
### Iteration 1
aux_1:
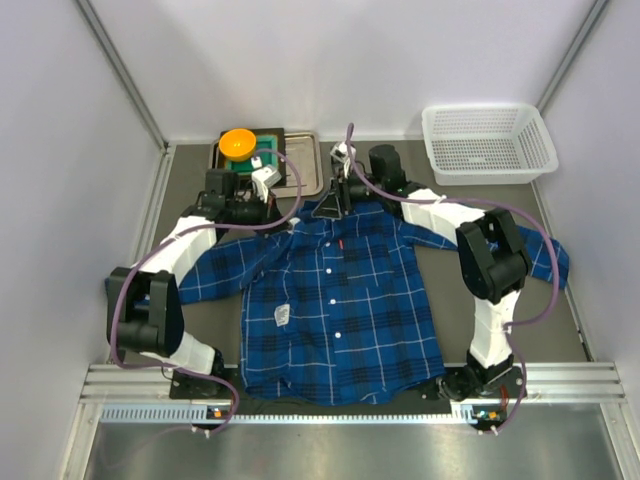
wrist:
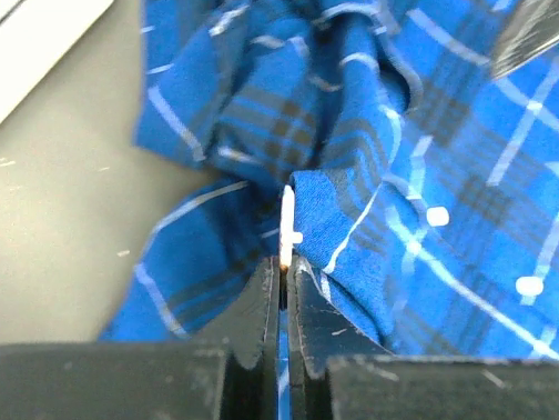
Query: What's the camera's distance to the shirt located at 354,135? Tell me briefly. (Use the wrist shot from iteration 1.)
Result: About 6.7 in.
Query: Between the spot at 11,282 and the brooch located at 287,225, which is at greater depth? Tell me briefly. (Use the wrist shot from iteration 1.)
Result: My answer is the spot at 11,282.

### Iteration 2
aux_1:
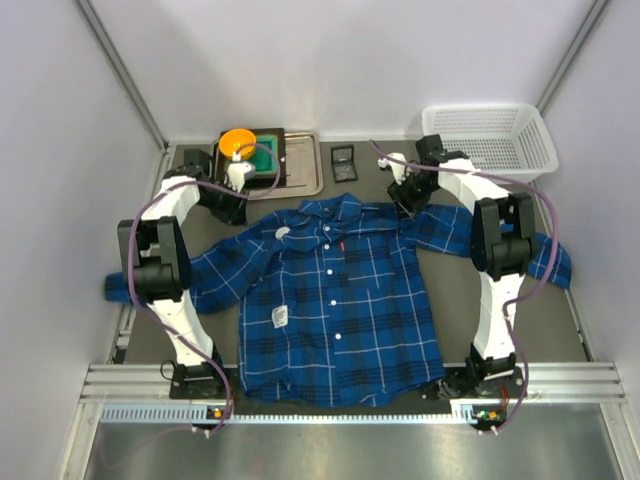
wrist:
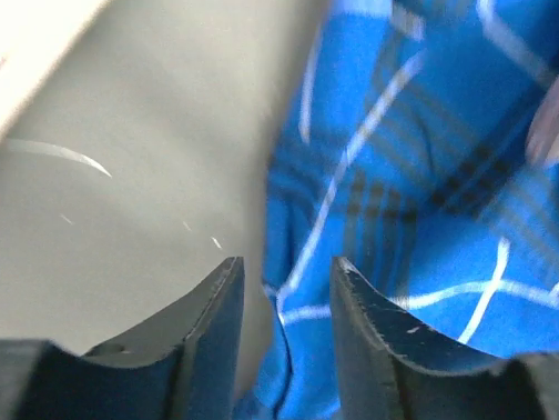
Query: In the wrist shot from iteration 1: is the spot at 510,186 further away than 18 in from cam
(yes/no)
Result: no
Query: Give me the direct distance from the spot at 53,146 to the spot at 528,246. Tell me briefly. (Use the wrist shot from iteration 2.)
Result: They're about 7.9 in apart.
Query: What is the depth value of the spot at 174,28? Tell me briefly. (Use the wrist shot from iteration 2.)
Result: 6.8 in from the camera.
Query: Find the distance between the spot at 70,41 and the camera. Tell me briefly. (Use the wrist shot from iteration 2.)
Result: Maybe 6.5 in.
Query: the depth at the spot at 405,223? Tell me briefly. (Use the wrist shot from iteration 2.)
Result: It's 7.6 in away.
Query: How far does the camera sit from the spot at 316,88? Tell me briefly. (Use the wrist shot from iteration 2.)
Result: Estimated at 6.8 in.
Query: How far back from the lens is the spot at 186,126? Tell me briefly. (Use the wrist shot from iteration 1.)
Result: Maybe 8.8 in.
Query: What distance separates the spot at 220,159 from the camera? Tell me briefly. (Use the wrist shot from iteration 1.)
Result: Looks like 8.9 in.
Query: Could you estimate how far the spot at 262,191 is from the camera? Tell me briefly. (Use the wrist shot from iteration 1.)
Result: Estimated at 9.4 in.
